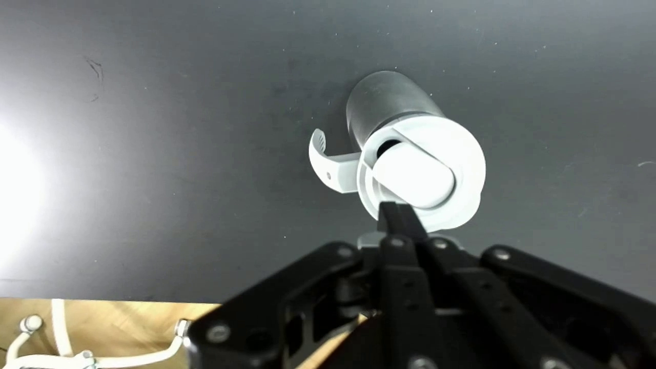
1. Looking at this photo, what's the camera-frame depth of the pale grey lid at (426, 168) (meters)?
0.250 meters
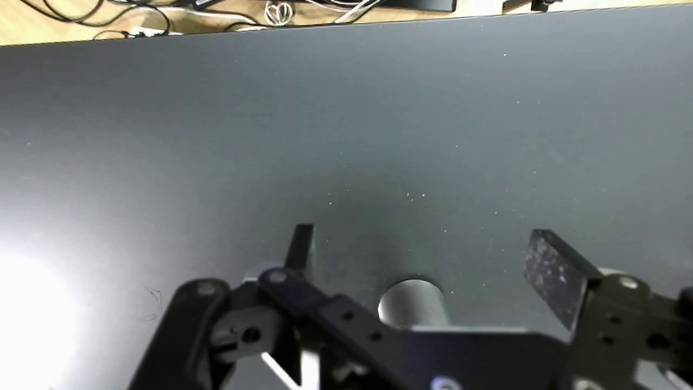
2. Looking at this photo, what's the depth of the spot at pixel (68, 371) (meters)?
0.599 meters
